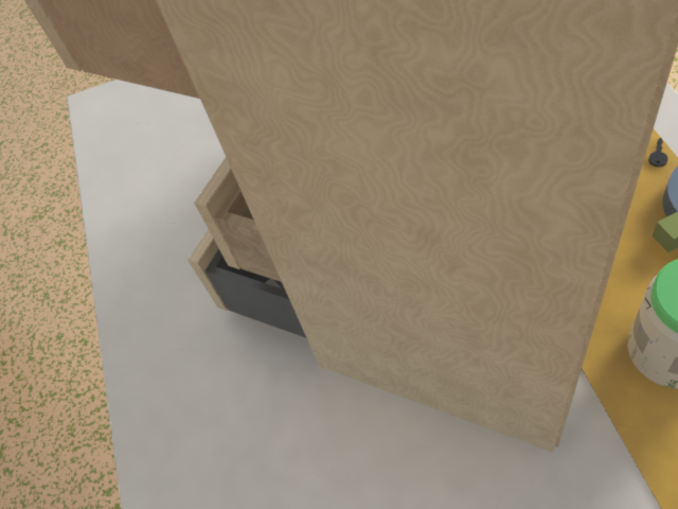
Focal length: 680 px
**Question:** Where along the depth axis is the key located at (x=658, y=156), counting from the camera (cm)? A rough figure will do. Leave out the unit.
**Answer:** 76

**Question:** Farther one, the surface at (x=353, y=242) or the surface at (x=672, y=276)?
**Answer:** surface at (x=672, y=276)

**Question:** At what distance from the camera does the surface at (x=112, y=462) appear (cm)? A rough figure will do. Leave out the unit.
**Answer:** 136

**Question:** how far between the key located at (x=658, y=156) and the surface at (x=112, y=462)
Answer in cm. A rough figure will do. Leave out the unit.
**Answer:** 113

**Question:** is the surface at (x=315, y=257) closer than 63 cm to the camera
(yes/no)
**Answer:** Yes

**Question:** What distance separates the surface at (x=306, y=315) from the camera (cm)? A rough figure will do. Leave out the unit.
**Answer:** 59

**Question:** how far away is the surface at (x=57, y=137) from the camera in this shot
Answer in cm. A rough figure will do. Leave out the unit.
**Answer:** 193

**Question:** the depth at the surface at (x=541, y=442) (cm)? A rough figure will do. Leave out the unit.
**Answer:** 60

